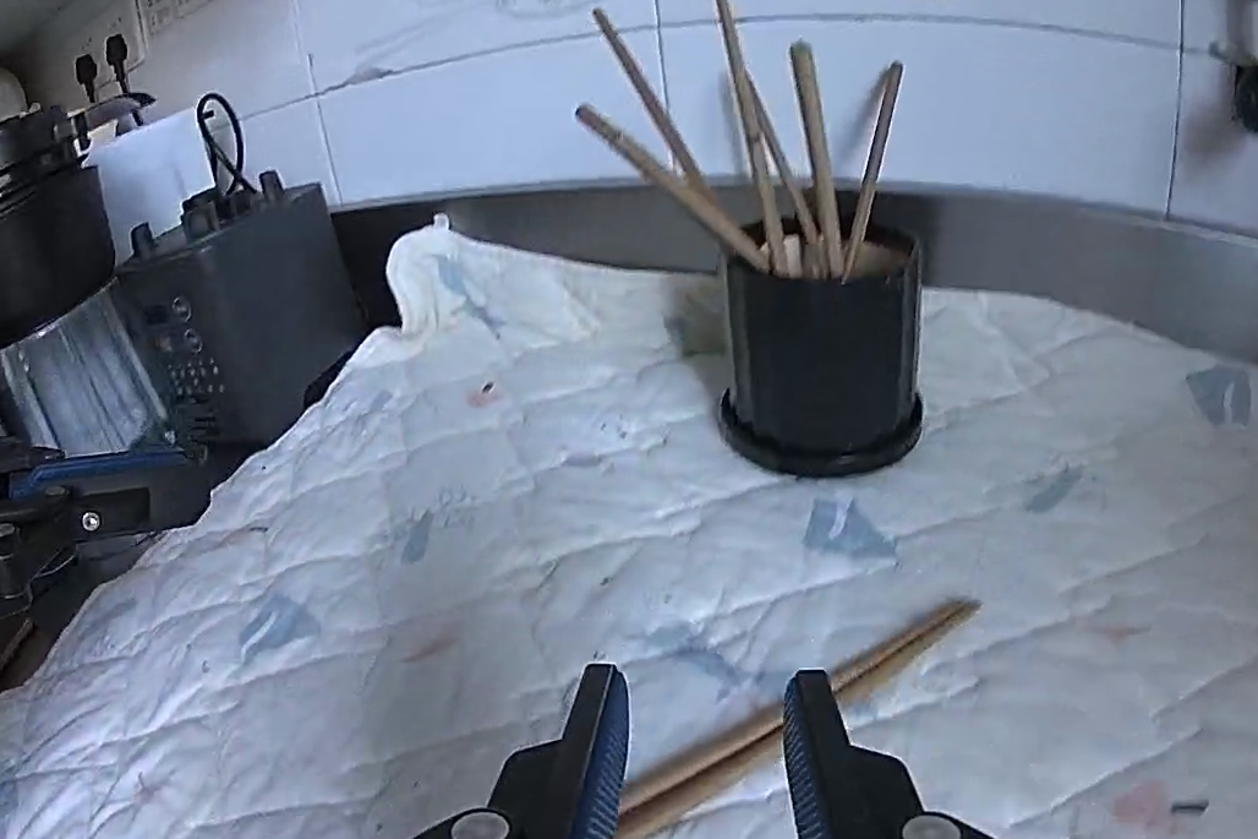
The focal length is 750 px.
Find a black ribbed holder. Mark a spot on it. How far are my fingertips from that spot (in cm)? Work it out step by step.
Where the fingertips would meet: at (706, 695), depth ≈ 12.9 cm
Black ribbed holder: at (821, 397), depth ≈ 36.8 cm
Ahead = object depth − fingertip depth = 36.8 − 12.9 = 23.9 cm
Right of the fingertips ≈ 5.9 cm
Down from the fingertips ≈ -8.2 cm
Distance = √(ahead² + right² + down²) = √(23.9² + 5.9² + (-8.2)²) = 25.9 cm
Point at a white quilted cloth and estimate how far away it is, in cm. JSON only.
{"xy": [1250, 650], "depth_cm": 25.7}
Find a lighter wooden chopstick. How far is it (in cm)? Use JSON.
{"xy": [740, 241], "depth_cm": 32.8}
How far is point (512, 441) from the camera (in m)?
0.445
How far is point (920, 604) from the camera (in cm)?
31.1
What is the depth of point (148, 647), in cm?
32.1
